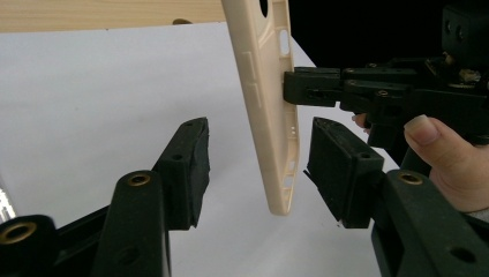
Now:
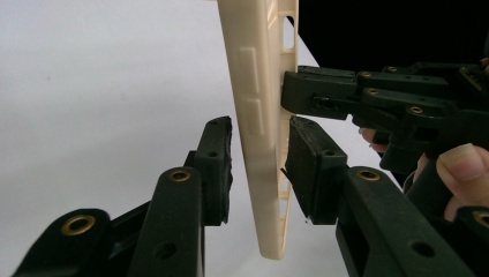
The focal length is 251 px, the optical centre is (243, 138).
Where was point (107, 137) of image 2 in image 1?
[130, 156]
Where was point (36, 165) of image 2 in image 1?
[72, 185]
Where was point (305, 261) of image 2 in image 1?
[319, 260]
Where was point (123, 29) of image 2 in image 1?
[137, 58]
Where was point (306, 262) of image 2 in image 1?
[320, 261]
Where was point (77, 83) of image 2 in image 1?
[101, 111]
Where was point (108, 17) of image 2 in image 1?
[123, 49]
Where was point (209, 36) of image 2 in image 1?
[213, 56]
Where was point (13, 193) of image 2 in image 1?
[56, 210]
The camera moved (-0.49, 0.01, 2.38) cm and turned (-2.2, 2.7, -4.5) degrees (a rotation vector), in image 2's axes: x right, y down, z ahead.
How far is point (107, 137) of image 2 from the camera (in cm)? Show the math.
Match in image 1: (130, 156)
Lens distortion: small
With the camera's turn undone = (130, 156) rotated by (2.2, -2.7, 4.5) degrees = (115, 137)
Parallax in x = 115 - 107 = 8 px, too small to triangulate
Depth by eye ~ 23.4 cm
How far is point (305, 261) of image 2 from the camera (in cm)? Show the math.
Match in image 1: (319, 260)
Lens distortion: small
With the camera's turn undone = (319, 260) rotated by (2.2, -2.7, 4.5) degrees = (296, 252)
Parallax in x = 296 - 305 = -9 px, too small to triangulate
Depth by eye ~ 30.2 cm
